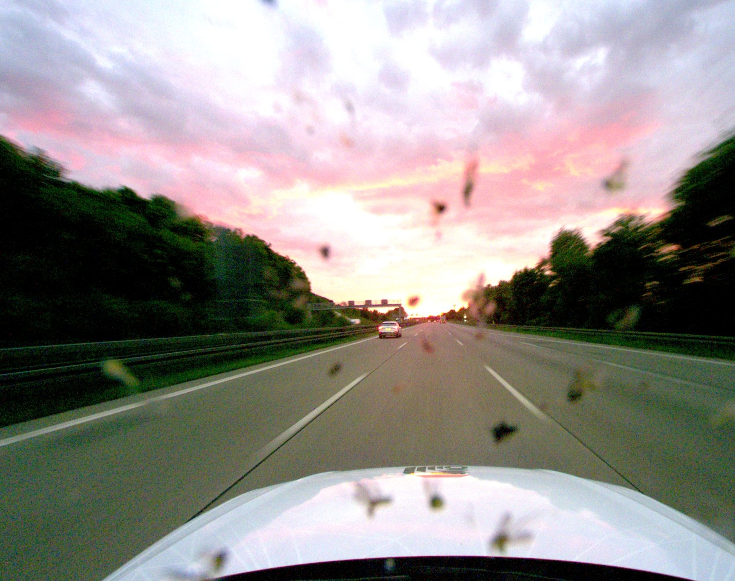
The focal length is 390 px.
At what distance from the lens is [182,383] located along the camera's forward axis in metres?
11.3

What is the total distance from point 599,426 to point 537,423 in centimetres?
83

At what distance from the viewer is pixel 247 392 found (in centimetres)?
936

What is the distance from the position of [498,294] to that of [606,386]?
230 feet

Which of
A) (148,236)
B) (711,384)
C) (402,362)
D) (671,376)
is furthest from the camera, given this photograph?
(148,236)

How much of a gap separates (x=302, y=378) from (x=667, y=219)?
57.9 feet

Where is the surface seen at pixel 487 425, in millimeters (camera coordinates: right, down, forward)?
(1758, 1939, 5431)

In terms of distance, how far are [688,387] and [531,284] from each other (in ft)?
184

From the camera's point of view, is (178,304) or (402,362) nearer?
(402,362)

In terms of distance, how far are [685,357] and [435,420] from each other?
12183mm

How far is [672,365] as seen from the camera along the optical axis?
34.3 ft

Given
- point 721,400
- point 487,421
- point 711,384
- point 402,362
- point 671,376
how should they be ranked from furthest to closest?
point 402,362 → point 671,376 → point 711,384 → point 721,400 → point 487,421

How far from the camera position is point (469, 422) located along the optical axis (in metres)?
5.58

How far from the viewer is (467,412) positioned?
6.25 meters

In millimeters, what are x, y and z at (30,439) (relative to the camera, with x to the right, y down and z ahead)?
(-4579, 2065, 6184)

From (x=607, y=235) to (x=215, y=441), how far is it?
30066 mm

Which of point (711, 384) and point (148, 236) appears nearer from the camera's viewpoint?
point (711, 384)

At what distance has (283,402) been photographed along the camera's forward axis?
7.89 metres

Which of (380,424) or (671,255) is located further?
(671,255)

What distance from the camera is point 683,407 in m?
5.70

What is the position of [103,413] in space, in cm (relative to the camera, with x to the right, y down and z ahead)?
(-456, 219, 771)

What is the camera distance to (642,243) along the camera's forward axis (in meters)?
25.7

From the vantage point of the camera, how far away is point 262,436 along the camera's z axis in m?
5.52
